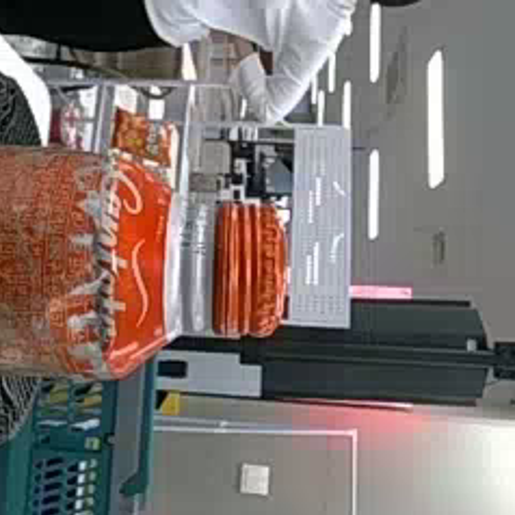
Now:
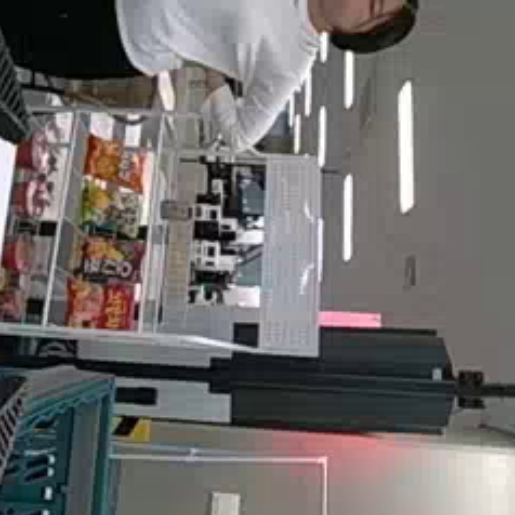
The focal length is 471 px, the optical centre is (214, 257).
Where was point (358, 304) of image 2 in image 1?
[385, 279]
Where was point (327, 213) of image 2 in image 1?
[355, 188]
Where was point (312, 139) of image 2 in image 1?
[337, 115]
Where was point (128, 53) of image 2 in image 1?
[153, 22]
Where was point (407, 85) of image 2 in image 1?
[437, 55]
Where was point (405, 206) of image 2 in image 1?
[434, 181]
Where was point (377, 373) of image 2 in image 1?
[410, 344]
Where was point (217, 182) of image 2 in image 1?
[240, 162]
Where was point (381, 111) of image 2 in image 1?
[410, 84]
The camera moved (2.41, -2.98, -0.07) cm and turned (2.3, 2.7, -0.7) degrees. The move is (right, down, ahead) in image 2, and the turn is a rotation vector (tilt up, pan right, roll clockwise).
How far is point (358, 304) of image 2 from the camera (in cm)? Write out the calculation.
In image 1: (385, 279)
Lens distortion: small
Without the rotation = (385, 279) rotated by (-2.3, -2.7, 0.7) degrees = (360, 299)
Parallax in y = 299 − 304 = -5 px, too small to triangulate
Depth by eye ≈ 556.7 cm
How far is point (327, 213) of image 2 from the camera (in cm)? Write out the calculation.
In image 1: (355, 188)
Lens distortion: small
Without the rotation = (355, 188) rotated by (-2.3, -2.7, 0.7) degrees = (331, 210)
Parallax in x = 331 − 327 = 4 px, too small to triangulate
Depth by eye ≈ 686.9 cm
